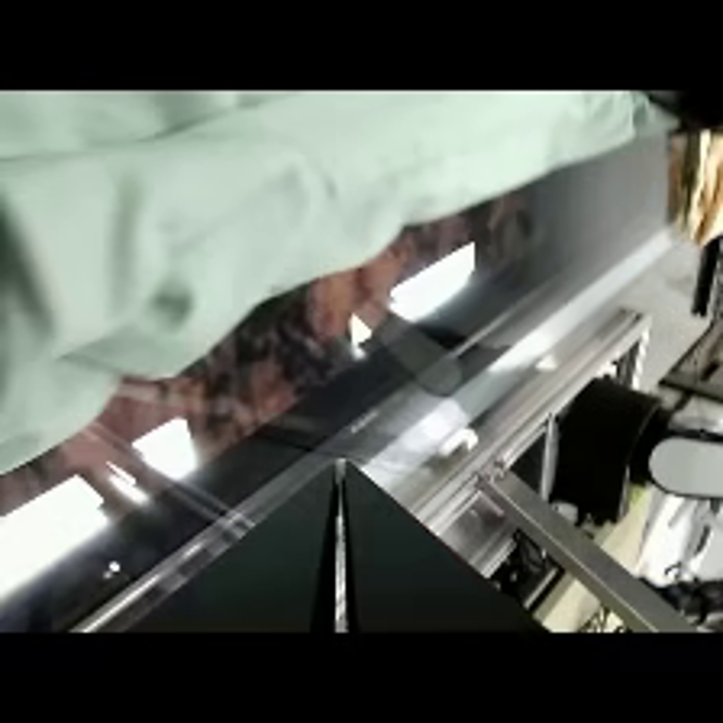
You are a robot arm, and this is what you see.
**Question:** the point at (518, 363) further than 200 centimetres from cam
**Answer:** No

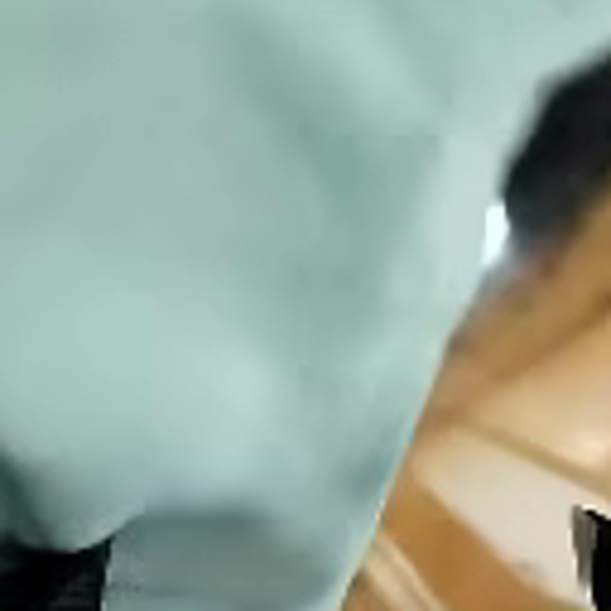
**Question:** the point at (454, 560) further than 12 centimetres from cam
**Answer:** Yes

